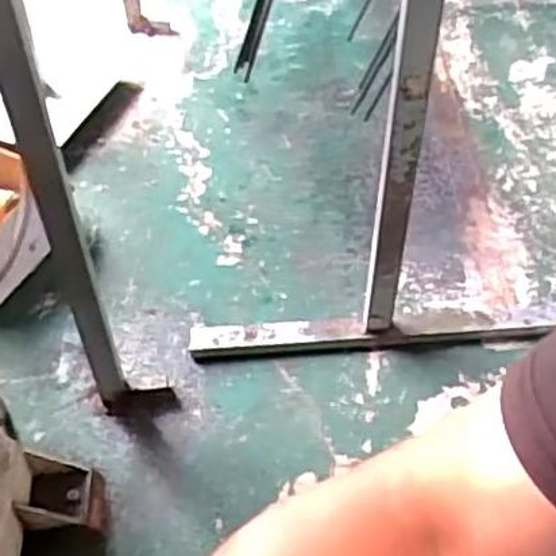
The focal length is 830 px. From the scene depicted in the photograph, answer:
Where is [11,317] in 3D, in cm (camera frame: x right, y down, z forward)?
(-56.2, 8.1, 180.3)

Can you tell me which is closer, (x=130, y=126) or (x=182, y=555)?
(x=182, y=555)

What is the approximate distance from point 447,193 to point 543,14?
0.762 m

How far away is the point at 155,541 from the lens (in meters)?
1.520

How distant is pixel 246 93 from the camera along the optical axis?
2256mm

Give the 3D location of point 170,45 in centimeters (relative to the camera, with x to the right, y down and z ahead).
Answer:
(-31.8, -69.0, 243.6)

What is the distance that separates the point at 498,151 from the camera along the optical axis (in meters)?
2.130

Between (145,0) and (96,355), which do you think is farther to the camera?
(145,0)

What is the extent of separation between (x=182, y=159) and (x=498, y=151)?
0.825m

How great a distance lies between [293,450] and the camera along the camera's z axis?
165.2cm

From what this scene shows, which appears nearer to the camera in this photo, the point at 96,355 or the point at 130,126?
the point at 96,355

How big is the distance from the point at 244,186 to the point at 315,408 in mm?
660

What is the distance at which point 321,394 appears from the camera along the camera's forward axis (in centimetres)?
170.5

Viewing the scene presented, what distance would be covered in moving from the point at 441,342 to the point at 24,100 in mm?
1015

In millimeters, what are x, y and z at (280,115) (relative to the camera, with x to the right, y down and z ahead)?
(6, -444, 2245)

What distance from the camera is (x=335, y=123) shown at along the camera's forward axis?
2158 mm

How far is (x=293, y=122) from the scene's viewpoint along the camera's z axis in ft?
7.231

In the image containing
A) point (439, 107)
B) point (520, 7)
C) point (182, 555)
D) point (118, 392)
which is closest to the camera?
point (182, 555)

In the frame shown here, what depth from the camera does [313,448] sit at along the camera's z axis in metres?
1.658

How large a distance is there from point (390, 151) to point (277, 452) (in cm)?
65.9

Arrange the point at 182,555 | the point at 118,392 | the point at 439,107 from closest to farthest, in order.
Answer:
the point at 182,555
the point at 118,392
the point at 439,107

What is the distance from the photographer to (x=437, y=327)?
177.6 cm

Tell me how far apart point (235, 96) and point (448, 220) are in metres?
0.716
